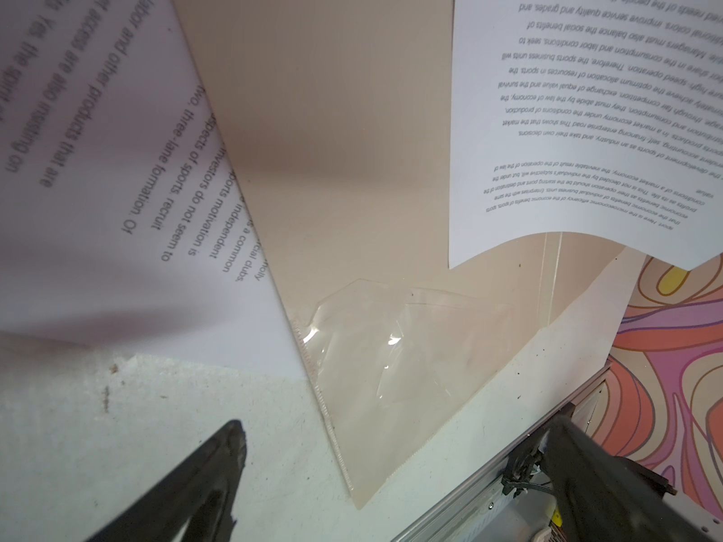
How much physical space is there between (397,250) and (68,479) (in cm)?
15.4

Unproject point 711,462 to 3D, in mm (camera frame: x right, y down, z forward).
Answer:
(637, 327, 494)

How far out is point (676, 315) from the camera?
0.52 metres

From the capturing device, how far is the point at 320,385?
0.17 meters

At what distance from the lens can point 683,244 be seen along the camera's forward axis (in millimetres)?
207

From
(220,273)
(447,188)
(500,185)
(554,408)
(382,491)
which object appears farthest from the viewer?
(554,408)

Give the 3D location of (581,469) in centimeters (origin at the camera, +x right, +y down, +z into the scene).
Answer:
(5.3, 4.5, 6.9)

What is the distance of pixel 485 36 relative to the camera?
0.491ft

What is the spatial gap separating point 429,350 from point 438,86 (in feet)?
0.51

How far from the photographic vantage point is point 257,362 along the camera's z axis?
0.14 metres

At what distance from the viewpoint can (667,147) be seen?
0.18 meters

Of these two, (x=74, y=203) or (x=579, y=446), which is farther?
(x=74, y=203)

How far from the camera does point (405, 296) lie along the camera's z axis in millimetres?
182

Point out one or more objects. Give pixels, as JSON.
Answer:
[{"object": "clear pocket", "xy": [379, 357]}]

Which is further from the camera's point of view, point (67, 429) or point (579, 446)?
point (67, 429)

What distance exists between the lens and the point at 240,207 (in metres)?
0.12

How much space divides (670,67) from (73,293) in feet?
0.94

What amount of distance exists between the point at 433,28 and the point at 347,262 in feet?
0.36
